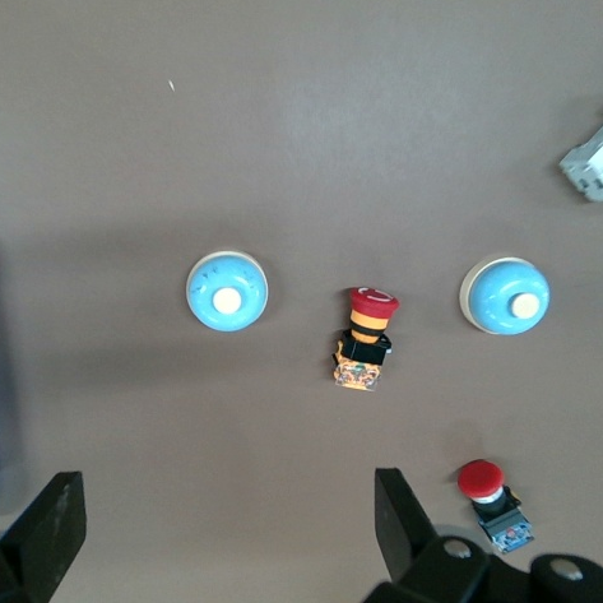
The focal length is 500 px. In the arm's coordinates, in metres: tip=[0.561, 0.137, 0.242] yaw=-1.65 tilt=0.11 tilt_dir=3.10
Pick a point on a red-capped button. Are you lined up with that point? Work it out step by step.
Red-capped button: at (481, 478)
Where the gripper would land: (242, 318)
Gap right in the picture ~ 0.203 m
Gap up in the picture ~ -0.152 m
Picture right, in the arm's axes = (cos(yaw), sin(yaw)) = (cos(-1.65), sin(-1.65)) = (-0.079, -0.997)
Picture up, in the arm's axes = (-sin(yaw), cos(yaw)) = (0.997, -0.079)
Move = gap right * picture right + gap up * picture up = 0.203 * (-0.079, -0.997) + (-0.152) * (0.997, -0.079) = (-0.168, -0.190) m
New position = tip + move = (0.561, 0.137) + (-0.168, -0.190) = (0.393, -0.053) m
Length of the move = sqrt((-0.168)**2 + (-0.190)**2) = 0.254 m
Lined up (within 0.02 m)? 0.254 >= 0.02, so no
